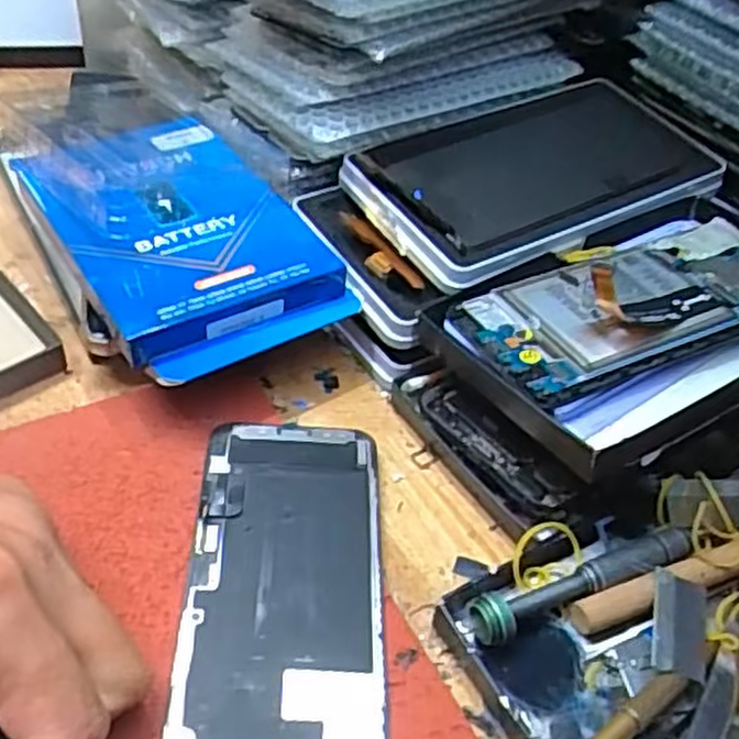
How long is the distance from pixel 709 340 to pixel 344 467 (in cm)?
15.2

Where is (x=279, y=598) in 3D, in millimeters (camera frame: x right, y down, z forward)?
(-31, 80, 286)

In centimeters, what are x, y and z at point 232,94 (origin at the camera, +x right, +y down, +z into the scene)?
(-7.1, -14.4, 42.8)

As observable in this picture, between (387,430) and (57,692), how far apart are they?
0.588 ft

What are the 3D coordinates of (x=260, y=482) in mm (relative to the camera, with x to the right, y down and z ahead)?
(-43, 44, 319)

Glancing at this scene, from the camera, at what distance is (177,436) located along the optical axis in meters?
0.34

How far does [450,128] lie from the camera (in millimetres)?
410

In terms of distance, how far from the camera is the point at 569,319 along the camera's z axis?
328 millimetres

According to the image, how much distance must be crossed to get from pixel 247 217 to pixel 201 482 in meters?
0.12

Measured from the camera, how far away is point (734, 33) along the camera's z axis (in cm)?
37.2

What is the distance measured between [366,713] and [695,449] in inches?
6.28

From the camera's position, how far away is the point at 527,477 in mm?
315

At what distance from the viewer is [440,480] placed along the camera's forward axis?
13.23 inches

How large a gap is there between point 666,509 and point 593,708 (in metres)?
0.08

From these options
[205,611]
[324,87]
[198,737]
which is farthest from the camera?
[324,87]

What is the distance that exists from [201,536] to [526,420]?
0.13 m

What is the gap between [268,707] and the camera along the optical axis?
0.846 feet

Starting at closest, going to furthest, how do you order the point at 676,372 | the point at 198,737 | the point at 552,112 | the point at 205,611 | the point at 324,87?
the point at 198,737
the point at 205,611
the point at 676,372
the point at 324,87
the point at 552,112

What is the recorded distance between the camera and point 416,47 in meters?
0.38

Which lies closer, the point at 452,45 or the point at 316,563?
the point at 316,563

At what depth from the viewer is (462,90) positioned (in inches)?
16.01

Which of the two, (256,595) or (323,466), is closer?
(256,595)

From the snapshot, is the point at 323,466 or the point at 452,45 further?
the point at 452,45
